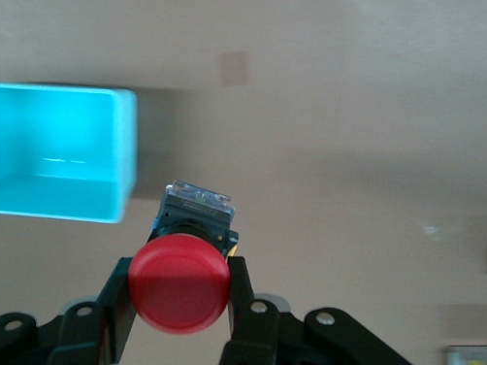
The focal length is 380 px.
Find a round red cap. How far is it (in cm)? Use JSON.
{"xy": [178, 277], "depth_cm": 13.4}
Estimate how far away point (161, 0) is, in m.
0.328
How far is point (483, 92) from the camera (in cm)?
32.7
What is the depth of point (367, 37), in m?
0.323
